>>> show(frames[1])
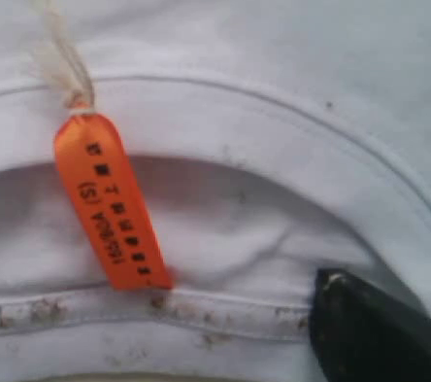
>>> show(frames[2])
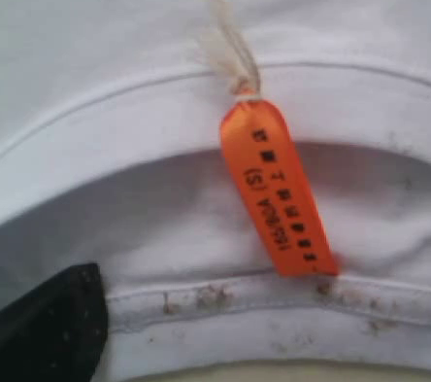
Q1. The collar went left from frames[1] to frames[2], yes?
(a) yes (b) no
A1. (b)

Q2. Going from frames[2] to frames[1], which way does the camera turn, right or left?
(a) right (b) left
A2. (a)

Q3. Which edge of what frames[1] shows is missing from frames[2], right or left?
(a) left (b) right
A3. (b)

